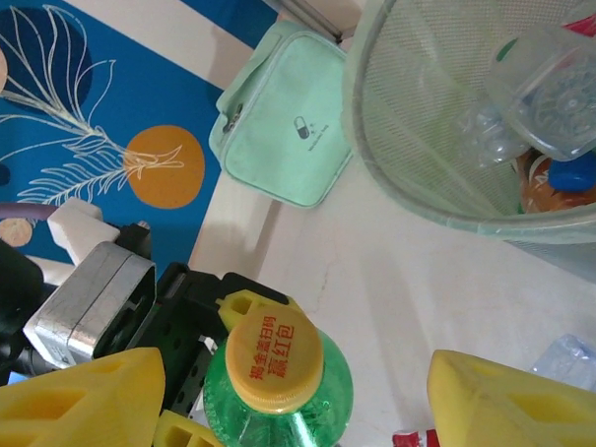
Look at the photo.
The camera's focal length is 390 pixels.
greater camera distance (the surface at (279, 35), the surface at (143, 435))	The surface at (279, 35)
the surface at (564, 207) distance from the surface at (286, 196)	449 mm
farther one between the surface at (486, 266) and the surface at (286, 196)	The surface at (286, 196)
far object the surface at (564, 207) vs the surface at (331, 170)	The surface at (331, 170)
range the surface at (486, 266) to the surface at (331, 170)	321 mm
the surface at (288, 331) distance from lens	140 mm
